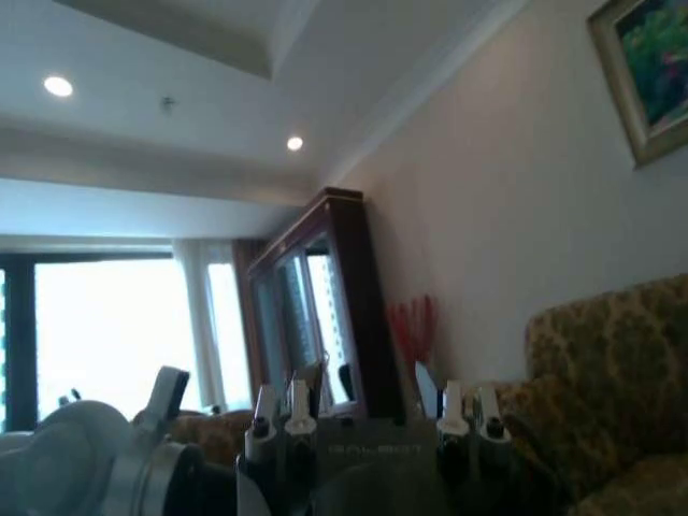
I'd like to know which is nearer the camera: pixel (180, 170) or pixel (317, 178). It looks like pixel (180, 170) is nearer.
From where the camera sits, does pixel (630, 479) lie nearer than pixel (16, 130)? Yes.
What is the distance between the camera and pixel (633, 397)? About 1.43 m from the camera.
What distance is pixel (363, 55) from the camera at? It's about 2.36 m away.
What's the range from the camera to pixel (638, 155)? Estimated at 1.68 m.
